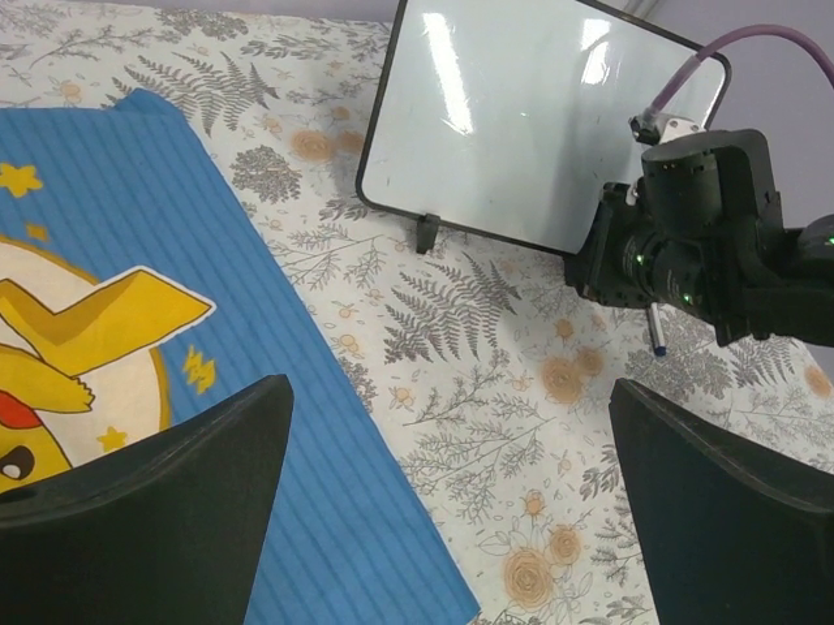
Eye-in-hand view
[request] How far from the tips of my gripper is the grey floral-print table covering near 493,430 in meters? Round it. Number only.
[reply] 0.31
